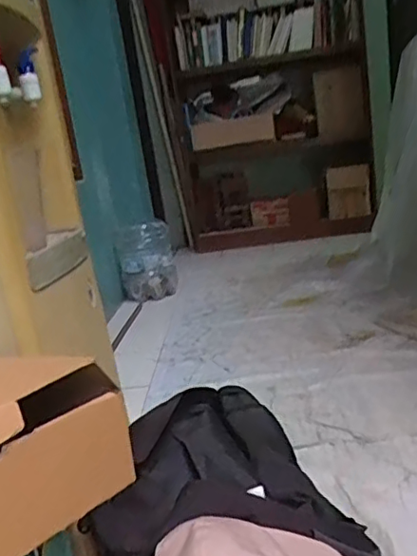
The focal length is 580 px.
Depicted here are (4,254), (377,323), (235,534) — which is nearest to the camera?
(235,534)

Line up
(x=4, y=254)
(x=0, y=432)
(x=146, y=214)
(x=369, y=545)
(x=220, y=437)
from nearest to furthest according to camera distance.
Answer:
(x=0, y=432), (x=4, y=254), (x=369, y=545), (x=220, y=437), (x=146, y=214)

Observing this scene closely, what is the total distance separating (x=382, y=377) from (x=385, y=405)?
0.502 ft

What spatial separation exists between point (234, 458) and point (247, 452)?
0.110ft

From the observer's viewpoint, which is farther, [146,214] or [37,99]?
[146,214]

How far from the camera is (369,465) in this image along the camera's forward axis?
1061mm

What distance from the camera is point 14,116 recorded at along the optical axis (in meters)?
0.93

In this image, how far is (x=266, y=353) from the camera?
5.546 ft

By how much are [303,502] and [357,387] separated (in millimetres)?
651

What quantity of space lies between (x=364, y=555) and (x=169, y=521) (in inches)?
10.56

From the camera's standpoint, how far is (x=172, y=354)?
1.82m

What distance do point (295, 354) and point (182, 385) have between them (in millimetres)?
335

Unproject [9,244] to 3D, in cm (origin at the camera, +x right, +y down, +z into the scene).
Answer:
(-25.0, -4.1, 73.6)

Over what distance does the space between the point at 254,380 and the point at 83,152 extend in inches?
48.32

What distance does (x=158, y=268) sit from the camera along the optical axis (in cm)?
246.7

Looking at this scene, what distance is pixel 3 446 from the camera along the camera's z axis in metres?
0.48

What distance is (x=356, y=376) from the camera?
1.46 metres

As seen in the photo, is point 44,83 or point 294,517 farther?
point 44,83

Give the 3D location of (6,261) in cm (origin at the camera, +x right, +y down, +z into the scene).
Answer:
(-25.4, -2.0, 73.5)

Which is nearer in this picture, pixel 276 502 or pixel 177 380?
pixel 276 502

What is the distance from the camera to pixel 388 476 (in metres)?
1.02

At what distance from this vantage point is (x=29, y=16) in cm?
86.3

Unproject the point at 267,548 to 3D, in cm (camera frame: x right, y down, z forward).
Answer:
(6.7, 30.8, 64.4)
